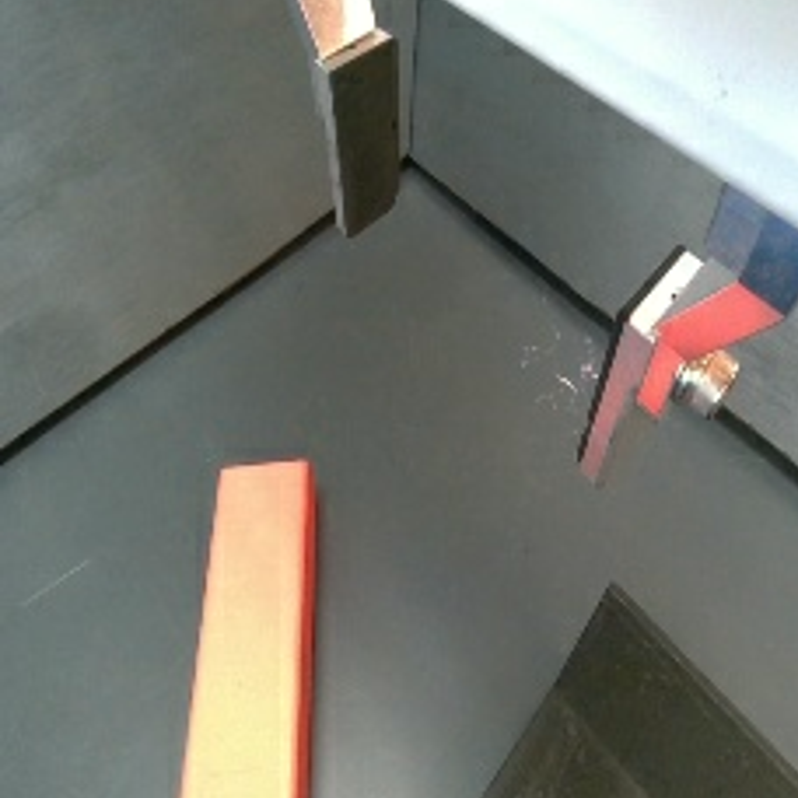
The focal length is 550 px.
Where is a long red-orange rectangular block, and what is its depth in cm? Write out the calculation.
Position in the image: (246, 764)
Edges: (198, 663), (310, 667)
Apparent size = √((310 − 198)² + (667 − 663)²) = 112 px
Real size ≈ 4.2 cm
Distance = focal length × real size ÷ apparent size = 550 × 4.2 ÷ 112 = 20.6 cm
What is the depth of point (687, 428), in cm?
29.0
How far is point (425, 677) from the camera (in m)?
0.229
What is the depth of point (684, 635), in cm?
23.8
